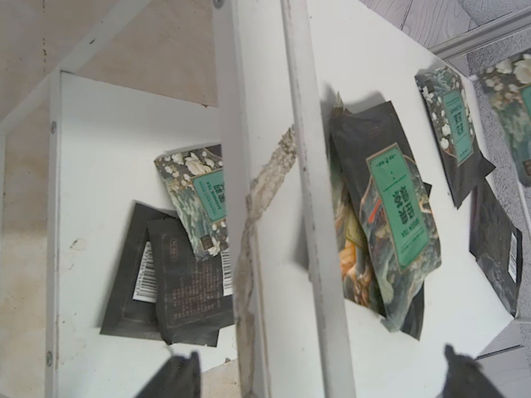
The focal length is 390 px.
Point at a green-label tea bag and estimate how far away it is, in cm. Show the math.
Pixel: (468, 167)
Edges: (437, 69), (474, 188)
Apparent size = √((474 - 437)² + (188 - 69)²) = 125 px
True size ≈ 8.5 cm
Depth = focal length × true size / apparent size = 390 × 8.5 / 125 = 26.5 cm
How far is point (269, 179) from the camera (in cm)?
13.2
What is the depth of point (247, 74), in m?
0.133
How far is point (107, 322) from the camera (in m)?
0.236
